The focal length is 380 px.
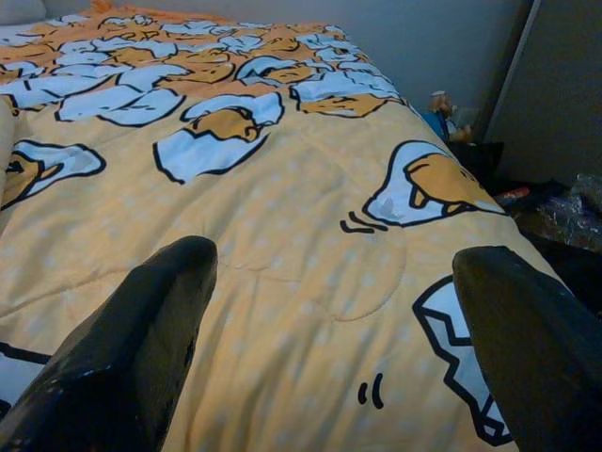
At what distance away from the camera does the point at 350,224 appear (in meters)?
0.336

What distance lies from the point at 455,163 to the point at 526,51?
101.5 cm

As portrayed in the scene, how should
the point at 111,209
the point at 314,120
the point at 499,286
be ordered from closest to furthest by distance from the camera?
the point at 499,286 → the point at 111,209 → the point at 314,120

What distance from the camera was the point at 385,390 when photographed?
0.833 ft

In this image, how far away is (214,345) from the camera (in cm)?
25.1

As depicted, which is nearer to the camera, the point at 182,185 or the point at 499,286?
the point at 499,286

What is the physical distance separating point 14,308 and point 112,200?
12.4 centimetres

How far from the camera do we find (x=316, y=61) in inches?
29.74

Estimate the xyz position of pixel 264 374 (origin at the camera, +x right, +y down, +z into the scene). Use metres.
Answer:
(-0.025, 0.094, 0.246)

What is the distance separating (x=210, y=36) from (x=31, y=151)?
0.675 metres

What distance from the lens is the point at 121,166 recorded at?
0.385 m

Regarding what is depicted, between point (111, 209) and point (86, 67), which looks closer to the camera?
point (111, 209)

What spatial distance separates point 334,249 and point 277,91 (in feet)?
1.131

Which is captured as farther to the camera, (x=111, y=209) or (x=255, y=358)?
(x=111, y=209)

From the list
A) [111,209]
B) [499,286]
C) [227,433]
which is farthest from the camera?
[111,209]

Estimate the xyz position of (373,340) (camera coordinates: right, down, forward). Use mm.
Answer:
(48, 77, 261)

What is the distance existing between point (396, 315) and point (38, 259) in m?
0.261

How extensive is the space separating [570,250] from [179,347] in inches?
38.18

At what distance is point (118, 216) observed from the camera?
1.067 ft

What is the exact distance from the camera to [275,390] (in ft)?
0.804

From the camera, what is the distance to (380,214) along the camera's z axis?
1.152ft

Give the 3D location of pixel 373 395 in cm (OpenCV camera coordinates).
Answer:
(4.6, 11.1, 25.3)

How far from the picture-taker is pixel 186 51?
80.3cm
